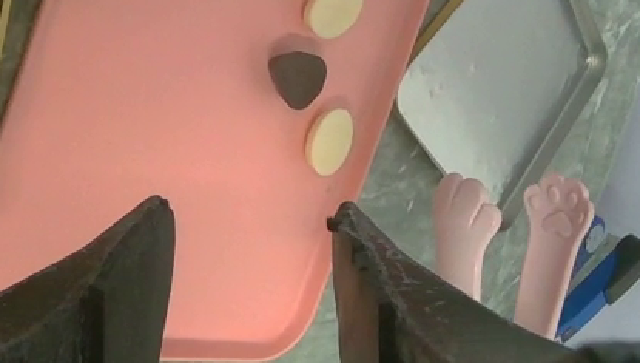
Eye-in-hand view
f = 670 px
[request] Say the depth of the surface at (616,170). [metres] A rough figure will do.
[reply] 0.69
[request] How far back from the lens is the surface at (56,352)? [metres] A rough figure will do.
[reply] 0.07
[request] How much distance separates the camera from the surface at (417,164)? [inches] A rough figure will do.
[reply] 19
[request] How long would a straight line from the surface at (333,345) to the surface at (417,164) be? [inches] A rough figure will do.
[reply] 5
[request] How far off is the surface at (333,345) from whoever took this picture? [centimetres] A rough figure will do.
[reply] 48
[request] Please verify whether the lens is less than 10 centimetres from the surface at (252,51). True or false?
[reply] false
